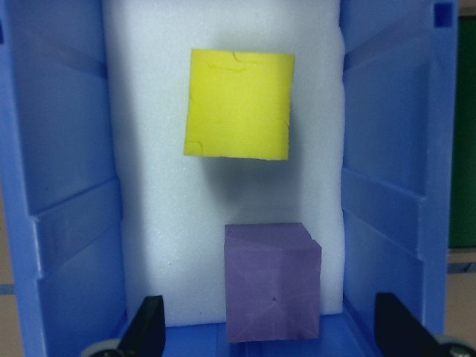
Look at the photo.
Along the viewing direction, how far away is the purple block at (272, 282)?
About 8.2 inches.
How far away does the yellow block at (238, 103) sit from the point where this was shot?
About 7.6 inches.
The purple block at (272, 282): how wide?
About 2.3 inches.
